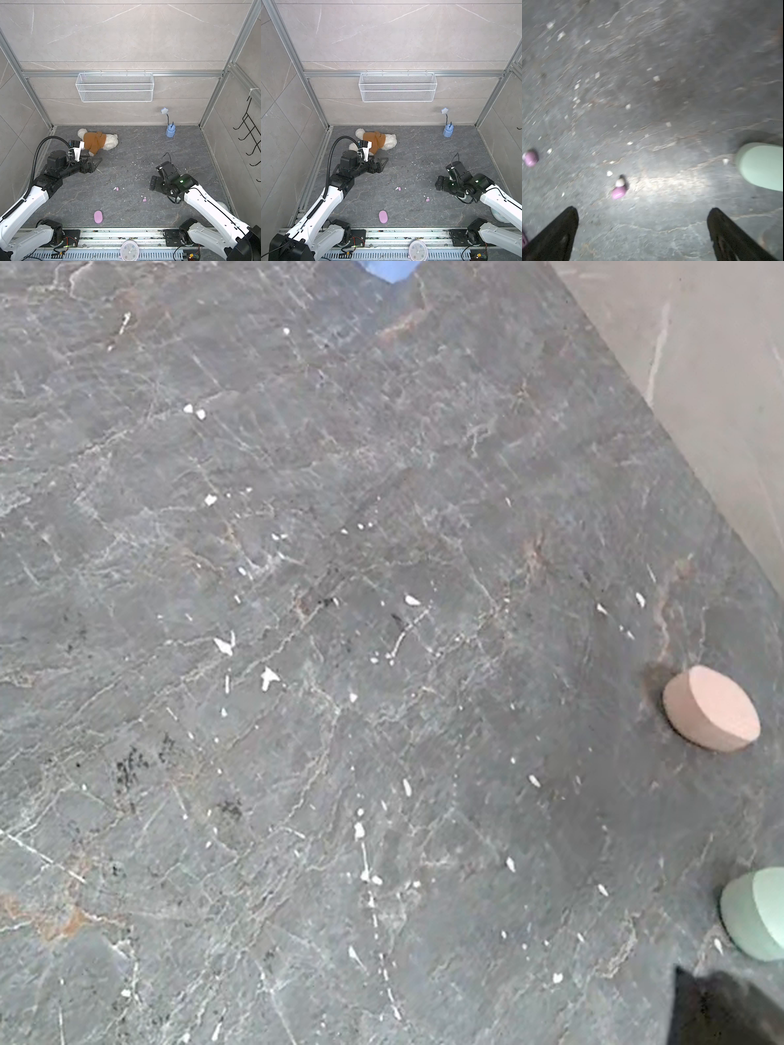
In the comparison between the spot at (x=589, y=693) and the spot at (x=690, y=447), the closer to the camera is the spot at (x=589, y=693).
In the comparison between the peach case at (x=710, y=712) and the spot at (x=389, y=971), the closer to the camera is the spot at (x=389, y=971).
In the comparison between the spot at (x=710, y=502) and the mint case at (x=773, y=914), the closer to the camera is the mint case at (x=773, y=914).
In the comparison between the spot at (x=438, y=424) and the spot at (x=705, y=457), the closer to the camera is the spot at (x=438, y=424).
